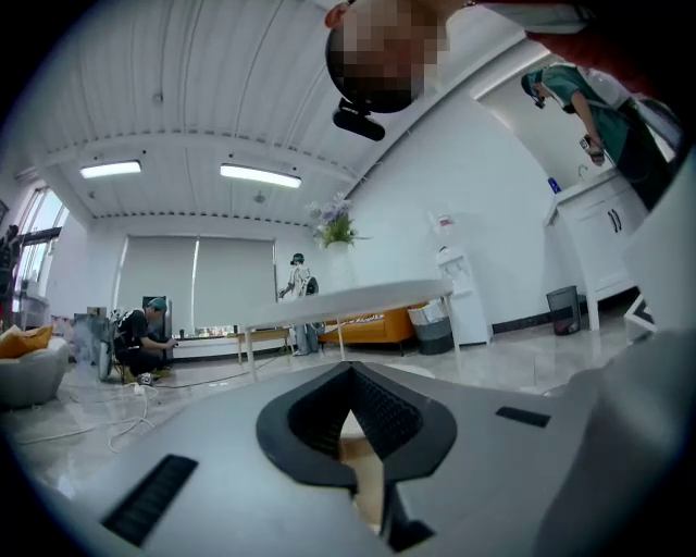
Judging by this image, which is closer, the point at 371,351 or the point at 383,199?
the point at 371,351

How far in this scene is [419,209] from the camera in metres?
1.83

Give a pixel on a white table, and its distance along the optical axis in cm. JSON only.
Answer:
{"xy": [349, 296], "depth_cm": 21.2}

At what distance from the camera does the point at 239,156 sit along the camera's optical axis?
1.72 meters

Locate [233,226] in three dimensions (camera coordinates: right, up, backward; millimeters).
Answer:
(-2464, 1121, -2998)

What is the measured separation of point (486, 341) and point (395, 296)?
137.9 cm

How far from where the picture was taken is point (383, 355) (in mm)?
1548

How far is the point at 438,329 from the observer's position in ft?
3.87

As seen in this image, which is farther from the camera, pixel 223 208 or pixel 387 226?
pixel 223 208

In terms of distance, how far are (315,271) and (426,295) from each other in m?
3.73

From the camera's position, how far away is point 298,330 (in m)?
2.37

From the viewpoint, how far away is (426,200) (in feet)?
5.71

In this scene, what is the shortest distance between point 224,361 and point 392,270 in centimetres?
300.7

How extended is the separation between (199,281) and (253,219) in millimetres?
1721

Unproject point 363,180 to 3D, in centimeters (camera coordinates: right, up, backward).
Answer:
(26.6, 175.2, -262.9)

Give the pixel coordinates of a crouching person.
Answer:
[143,337]

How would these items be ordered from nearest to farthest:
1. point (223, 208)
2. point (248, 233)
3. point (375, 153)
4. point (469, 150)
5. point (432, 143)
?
point (469, 150), point (432, 143), point (375, 153), point (223, 208), point (248, 233)

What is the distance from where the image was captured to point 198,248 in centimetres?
261.1

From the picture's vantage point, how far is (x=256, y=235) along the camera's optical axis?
10.706 ft
